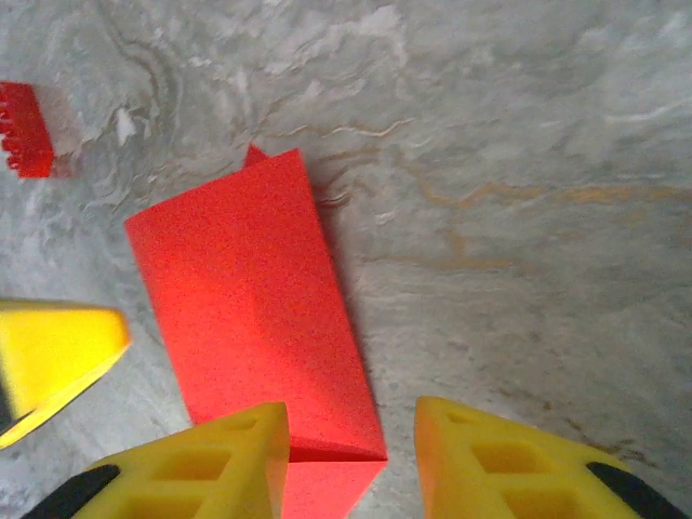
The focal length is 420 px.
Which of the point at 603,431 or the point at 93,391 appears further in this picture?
the point at 93,391

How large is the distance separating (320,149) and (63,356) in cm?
10.9

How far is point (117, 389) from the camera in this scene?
28.8 cm

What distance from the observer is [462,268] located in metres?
0.101

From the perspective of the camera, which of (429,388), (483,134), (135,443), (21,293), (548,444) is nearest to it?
(548,444)

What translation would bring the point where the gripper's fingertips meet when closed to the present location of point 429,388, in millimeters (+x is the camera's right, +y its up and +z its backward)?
(21, 1, -20)

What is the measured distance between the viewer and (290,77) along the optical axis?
130 mm

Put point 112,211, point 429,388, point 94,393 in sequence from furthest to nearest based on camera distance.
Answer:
point 94,393, point 112,211, point 429,388

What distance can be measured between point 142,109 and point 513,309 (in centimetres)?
19.1

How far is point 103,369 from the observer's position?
0.157 m

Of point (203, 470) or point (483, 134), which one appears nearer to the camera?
point (203, 470)

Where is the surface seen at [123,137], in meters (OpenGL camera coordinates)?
(-0.117, 0.064, -0.219)

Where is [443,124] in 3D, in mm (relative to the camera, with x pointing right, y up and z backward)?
(23, 32, -99)

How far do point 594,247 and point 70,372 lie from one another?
0.158 m

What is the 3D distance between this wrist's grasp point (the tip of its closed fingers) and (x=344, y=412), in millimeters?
35

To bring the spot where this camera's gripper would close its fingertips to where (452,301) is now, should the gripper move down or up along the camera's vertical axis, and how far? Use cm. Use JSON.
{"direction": "up", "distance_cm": 2.5}

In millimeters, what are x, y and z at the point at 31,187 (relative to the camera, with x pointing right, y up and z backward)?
(-272, 62, -359)

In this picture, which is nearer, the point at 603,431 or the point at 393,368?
the point at 603,431

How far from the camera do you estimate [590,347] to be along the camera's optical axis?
0.085 metres

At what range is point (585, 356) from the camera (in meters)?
0.086

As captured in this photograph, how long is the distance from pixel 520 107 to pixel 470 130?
1.2 centimetres

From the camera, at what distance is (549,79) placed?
3.25 inches

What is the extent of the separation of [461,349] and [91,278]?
0.905 ft

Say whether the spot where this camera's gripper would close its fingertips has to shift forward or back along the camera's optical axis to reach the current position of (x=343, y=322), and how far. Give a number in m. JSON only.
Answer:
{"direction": "forward", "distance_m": 0.030}

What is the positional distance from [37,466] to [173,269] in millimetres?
620

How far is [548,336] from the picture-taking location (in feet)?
0.296

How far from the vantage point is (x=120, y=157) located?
22.5cm
